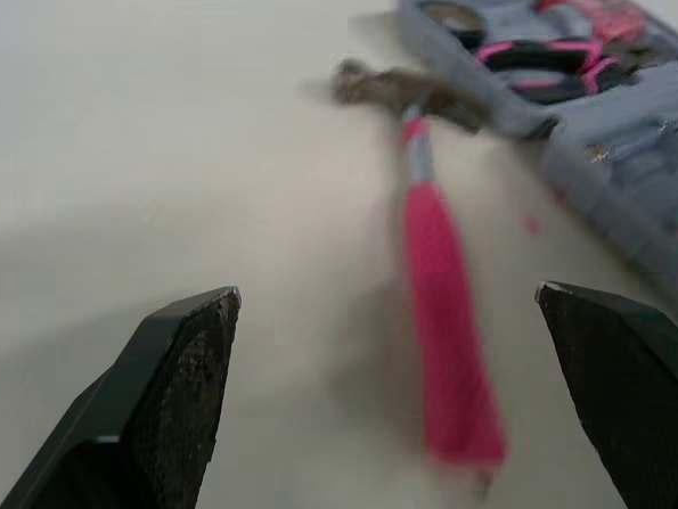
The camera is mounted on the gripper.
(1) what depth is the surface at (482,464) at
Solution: The surface at (482,464) sits about 10.7cm away.
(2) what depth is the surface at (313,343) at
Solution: The surface at (313,343) sits about 12.4cm away.
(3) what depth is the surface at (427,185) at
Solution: The surface at (427,185) sits about 16.4cm away.
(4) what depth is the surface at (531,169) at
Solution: The surface at (531,169) sits about 19.1cm away.
